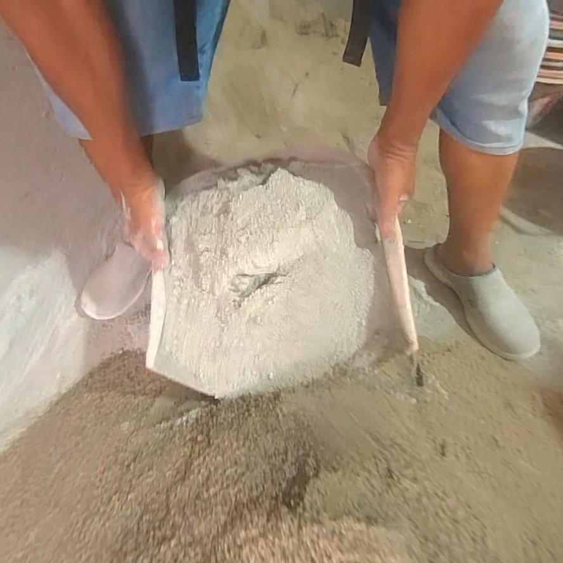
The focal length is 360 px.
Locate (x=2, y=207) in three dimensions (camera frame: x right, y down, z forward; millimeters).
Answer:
(-409, -109, 532)

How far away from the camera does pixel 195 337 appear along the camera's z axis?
460 mm

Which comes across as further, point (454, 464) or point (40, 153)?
point (40, 153)

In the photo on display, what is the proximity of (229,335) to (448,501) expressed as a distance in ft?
0.91

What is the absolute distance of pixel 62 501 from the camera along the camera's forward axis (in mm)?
433

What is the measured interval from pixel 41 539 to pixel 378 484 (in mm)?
385

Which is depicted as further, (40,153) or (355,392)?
(40,153)

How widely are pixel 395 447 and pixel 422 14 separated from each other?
1.331ft

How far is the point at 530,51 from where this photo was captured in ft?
1.25

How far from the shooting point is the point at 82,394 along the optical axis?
58.0cm

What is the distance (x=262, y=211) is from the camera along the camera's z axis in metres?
0.47

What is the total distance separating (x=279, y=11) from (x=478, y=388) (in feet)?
4.59

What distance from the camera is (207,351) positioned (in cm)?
45.5

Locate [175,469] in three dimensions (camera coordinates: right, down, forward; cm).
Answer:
(-11.4, 20.4, 39.4)

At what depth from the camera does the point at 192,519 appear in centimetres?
33.1

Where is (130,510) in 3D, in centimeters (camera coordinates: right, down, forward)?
(-15.8, 23.9, 37.9)

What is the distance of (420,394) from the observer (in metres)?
0.46

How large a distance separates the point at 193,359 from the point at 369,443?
0.23 meters

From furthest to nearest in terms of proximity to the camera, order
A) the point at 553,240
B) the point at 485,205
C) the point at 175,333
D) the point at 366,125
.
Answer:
the point at 366,125
the point at 553,240
the point at 485,205
the point at 175,333

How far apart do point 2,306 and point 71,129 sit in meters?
0.29

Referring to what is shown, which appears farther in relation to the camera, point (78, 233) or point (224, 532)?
point (78, 233)

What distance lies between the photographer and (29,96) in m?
0.55

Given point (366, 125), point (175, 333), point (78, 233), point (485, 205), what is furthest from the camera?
point (366, 125)
